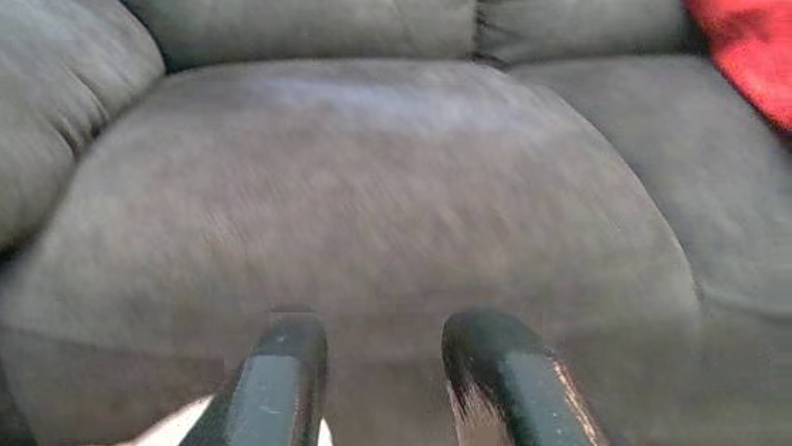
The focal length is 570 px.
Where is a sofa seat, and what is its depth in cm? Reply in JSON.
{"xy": [389, 196], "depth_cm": 41.5}
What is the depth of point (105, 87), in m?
0.54
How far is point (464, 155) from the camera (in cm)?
45.1
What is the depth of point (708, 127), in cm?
52.3
